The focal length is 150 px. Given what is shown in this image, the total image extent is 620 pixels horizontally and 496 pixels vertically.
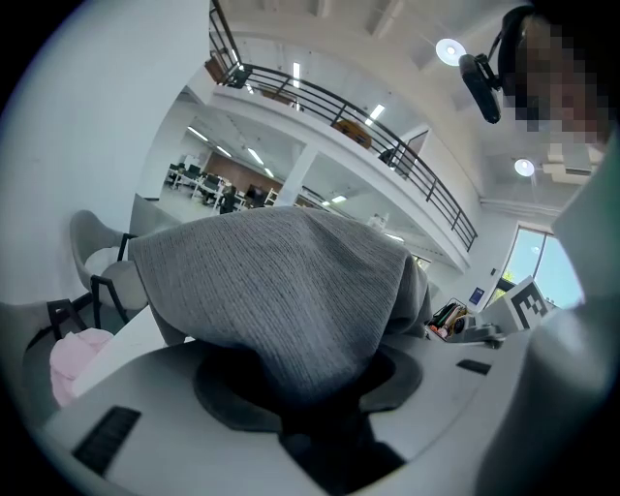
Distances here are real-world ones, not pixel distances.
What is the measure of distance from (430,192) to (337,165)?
7.770 feet

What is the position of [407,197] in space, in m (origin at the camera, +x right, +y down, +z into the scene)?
(2.003, -1.073, 2.556)

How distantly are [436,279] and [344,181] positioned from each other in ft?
14.995

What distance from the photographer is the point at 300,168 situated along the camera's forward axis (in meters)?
2.319

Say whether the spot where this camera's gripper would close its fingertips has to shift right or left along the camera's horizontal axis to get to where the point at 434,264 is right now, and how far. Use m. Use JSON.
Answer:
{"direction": "right", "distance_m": 4.663}

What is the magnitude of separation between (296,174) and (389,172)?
1.723m

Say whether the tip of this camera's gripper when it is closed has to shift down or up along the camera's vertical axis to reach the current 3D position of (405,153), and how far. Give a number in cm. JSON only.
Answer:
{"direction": "up", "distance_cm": 224.8}

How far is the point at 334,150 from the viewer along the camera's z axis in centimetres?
226.2

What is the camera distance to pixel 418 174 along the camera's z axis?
8.810ft

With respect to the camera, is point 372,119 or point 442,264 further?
point 442,264

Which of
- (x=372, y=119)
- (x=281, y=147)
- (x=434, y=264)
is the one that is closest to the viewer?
(x=372, y=119)

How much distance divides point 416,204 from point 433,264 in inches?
134.45

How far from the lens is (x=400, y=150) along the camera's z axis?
2.479m

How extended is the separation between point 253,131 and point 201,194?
152.99 inches

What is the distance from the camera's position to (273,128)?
6.876 ft

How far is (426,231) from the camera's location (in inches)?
110.71

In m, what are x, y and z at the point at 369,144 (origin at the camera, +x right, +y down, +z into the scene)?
(1.300, -2.251, 2.607)

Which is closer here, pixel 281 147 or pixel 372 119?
pixel 372 119

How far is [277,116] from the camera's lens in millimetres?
2036

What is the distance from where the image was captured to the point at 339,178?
3595mm

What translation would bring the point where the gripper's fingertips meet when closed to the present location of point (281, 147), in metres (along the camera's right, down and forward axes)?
(-0.742, -2.801, 3.324)

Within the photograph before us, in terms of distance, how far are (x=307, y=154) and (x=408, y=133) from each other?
3.827 metres

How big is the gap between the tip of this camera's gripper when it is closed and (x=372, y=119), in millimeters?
3710

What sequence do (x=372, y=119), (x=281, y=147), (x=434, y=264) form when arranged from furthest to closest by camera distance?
(x=434, y=264)
(x=281, y=147)
(x=372, y=119)

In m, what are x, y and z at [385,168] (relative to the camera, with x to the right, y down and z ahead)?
(1.406, -1.511, 2.317)

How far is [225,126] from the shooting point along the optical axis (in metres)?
3.161
